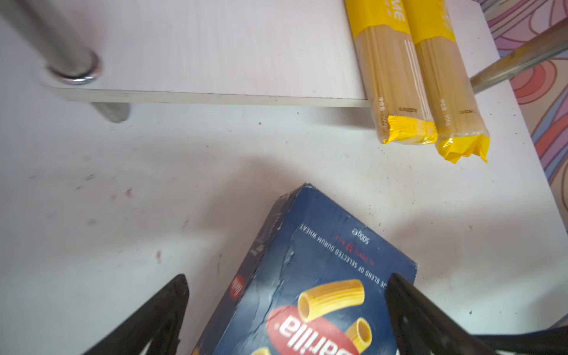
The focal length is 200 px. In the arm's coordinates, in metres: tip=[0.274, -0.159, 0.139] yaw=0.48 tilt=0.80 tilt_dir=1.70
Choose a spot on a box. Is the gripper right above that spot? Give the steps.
Box: at (302, 302)
Spot straight below the gripper: (257, 269)
Offset right in the image ≈ 0.036 m
Offset up in the image ≈ -0.023 m
Image right, in the arm's axes = (cos(yaw), sin(yaw)) = (cos(0.48), sin(0.48)) = (0.887, 0.462)
Image up, in the arm's axes = (-sin(yaw), cos(yaw)) = (-0.462, 0.887)
Move = offset right × image right + offset up × image up = 0.036 × (0.887, 0.462) + (-0.023) × (-0.462, 0.887) = (0.043, -0.004) m
New position = tip + move = (0.274, -0.159) + (0.043, -0.004) = (0.317, -0.163) m
Length of the move = √(0.043² + (-0.004)²) = 0.043 m
Lined up (within 0.02 m)? 0.043 ≥ 0.02, so no
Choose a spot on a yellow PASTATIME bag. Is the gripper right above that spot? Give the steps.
Yellow PASTATIME bag: at (389, 67)
Spot straight below the gripper: (257, 269)
Offset right in the image ≈ 0.136 m
Offset up in the image ≈ 0.190 m
Image right, in the arm's axes = (cos(yaw), sin(yaw)) = (cos(0.48), sin(0.48)) = (0.887, 0.462)
Image up, in the arm's axes = (-sin(yaw), cos(yaw)) = (-0.462, 0.887)
Move = offset right × image right + offset up × image up = 0.136 × (0.887, 0.462) + 0.190 × (-0.462, 0.887) = (0.033, 0.231) m
New position = tip + move = (0.274, -0.159) + (0.033, 0.231) = (0.307, 0.072) m
Length of the move = √(0.033² + 0.231²) = 0.233 m
Lined up (within 0.02 m)? 0.233 ≥ 0.02, so no
